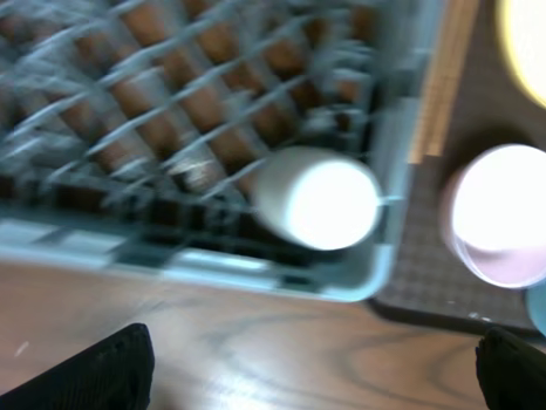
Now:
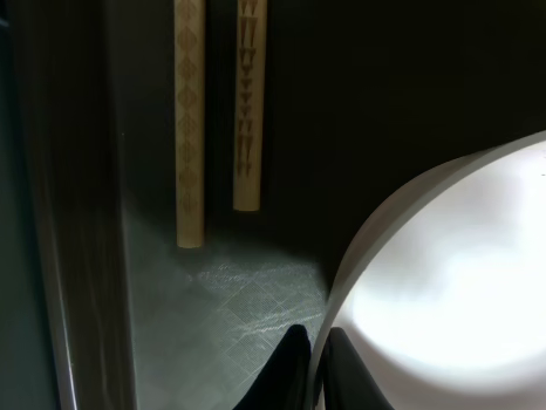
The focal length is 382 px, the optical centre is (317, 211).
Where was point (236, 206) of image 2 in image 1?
[427, 152]
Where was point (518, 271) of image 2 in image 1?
[506, 190]
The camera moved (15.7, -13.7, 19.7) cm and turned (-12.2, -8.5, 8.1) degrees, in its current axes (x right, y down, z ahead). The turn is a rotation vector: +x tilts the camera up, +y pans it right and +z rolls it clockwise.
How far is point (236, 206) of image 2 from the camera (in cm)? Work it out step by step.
Same point in image 1: (427, 152)
Lens distortion: small
Corrected for the turn = (427, 152) rotated by (12.2, 8.5, -8.1) degrees = (484, 37)
Disparity in x = 484 - 236 = 248 px
Pixels from centre = 484 - 317 = 167 px
Depth = (focal length × move right - pixels from centre × move ahead) / disparity = (382 × 15.7 - 167 × 19.7) / 248 = (5997.4 - 3289.9) / 248 = 2707.5 / 248 = 10.9 cm
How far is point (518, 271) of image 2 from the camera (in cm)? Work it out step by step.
Same point in image 1: (506, 190)
Lens distortion: small
Corrected for the turn = (506, 190) rotated by (12.2, 8.5, -8.1) degrees = (582, 65)
Disparity in y = 65 - 271 = -206 px
Pixels from centre = 65 - 211 = -146 px
Depth = (focal length × move down - pixels from centre × move ahead) / disparity = (382 × (-13.7) - (-146) × 19.7) / (-206) = (-5233.4 - (-2876.2)) / (-206) = -2357.2 / (-206) = 11.4 cm
